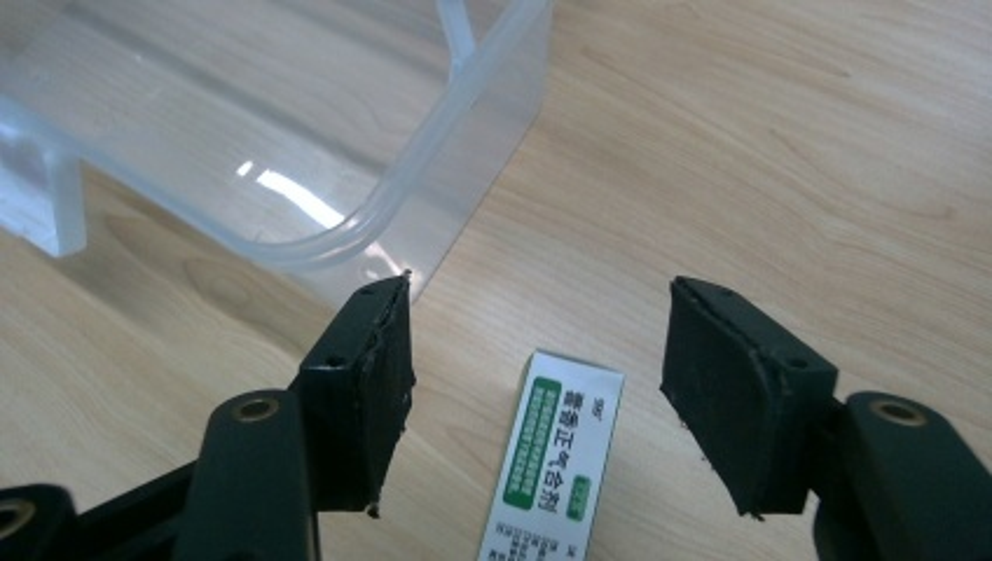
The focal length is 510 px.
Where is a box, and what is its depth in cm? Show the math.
Pixel: (541, 510)
Edge pixels: (506, 454), (602, 479)
Apparent span = √((602 - 506)² + (479 - 454)²) = 99 px
True span ≈ 2.6 cm
Depth = focal length · true span / apparent span = 510 · 2.6 / 99 = 13.4 cm
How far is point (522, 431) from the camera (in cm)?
14.2
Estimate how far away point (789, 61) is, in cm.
29.6
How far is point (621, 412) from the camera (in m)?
0.234
